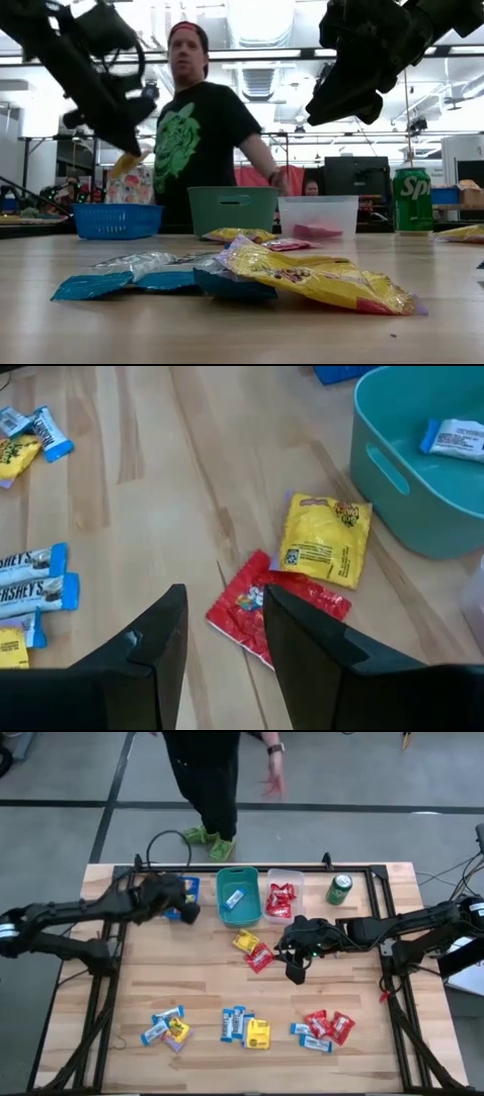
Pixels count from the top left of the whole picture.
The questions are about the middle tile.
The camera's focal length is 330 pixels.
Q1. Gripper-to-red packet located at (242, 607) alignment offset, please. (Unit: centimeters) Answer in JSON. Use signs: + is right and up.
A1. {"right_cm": 2.1, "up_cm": -7.6}

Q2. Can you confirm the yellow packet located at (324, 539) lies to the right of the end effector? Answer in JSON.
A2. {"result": true}

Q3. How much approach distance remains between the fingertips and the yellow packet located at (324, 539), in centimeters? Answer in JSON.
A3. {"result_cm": 14.1}

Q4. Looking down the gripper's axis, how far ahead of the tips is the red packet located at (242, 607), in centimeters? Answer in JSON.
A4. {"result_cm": 12.4}

